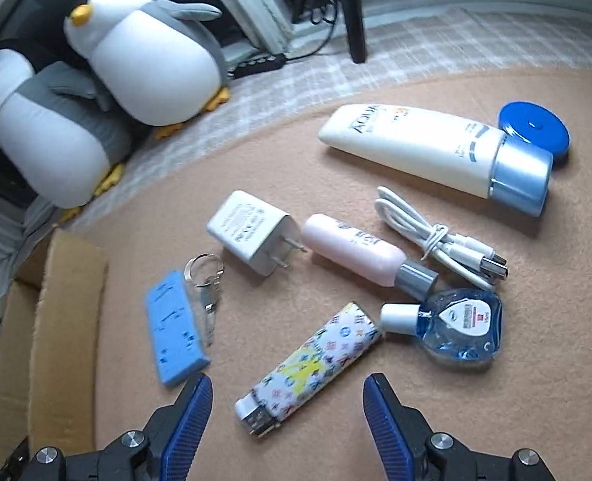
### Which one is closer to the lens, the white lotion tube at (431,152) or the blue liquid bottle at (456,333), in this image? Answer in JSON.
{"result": "blue liquid bottle"}

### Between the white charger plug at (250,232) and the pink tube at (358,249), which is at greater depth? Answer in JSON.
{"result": "white charger plug"}

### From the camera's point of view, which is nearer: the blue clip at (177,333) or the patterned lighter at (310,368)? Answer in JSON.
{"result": "patterned lighter"}

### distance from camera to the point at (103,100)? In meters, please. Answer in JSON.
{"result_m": 0.303}

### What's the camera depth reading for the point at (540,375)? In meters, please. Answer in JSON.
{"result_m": 0.100}

